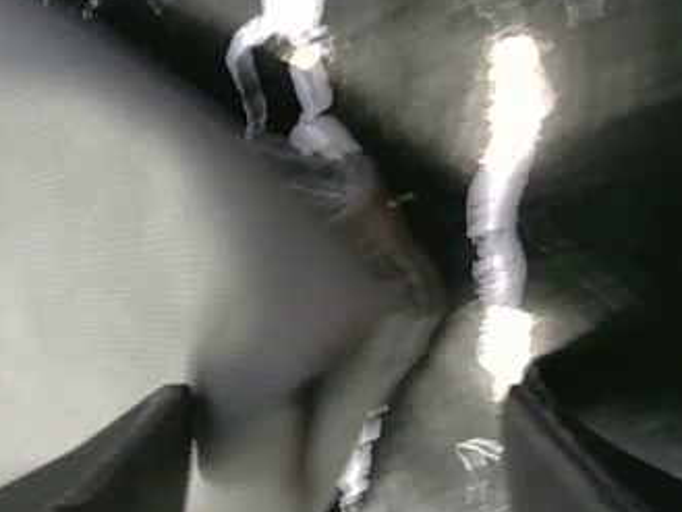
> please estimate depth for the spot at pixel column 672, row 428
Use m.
0.133 m
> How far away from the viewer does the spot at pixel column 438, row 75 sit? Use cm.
13.6 cm
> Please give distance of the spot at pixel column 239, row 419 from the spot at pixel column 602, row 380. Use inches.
2.6 in
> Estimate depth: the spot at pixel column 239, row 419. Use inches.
5.9 in
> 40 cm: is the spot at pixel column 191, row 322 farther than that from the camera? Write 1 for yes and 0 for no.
0
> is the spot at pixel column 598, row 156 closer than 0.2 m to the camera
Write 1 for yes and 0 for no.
1
